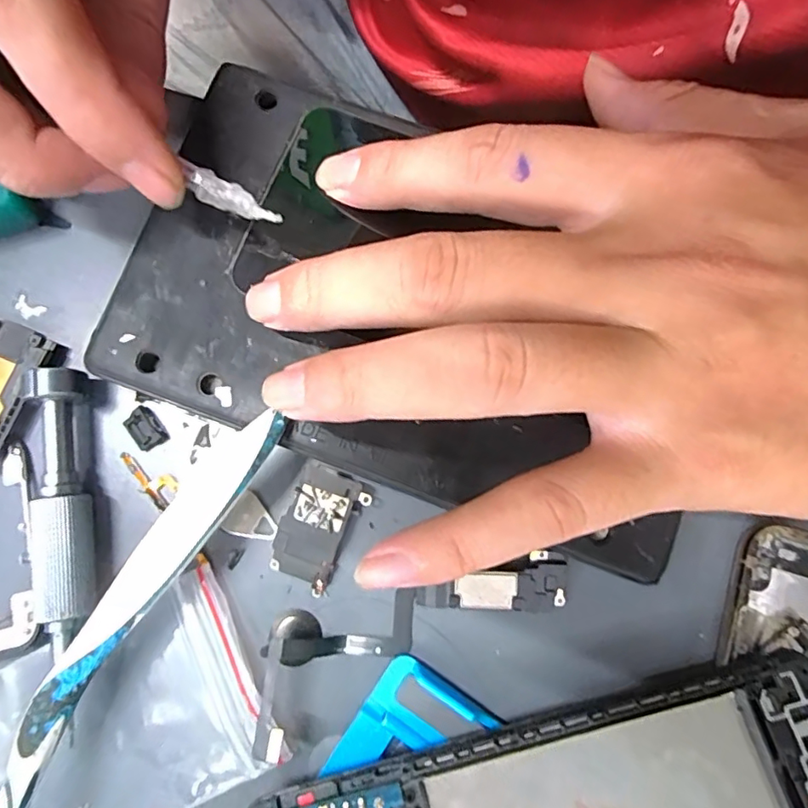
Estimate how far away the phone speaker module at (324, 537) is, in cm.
16.4
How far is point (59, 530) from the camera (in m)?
0.151
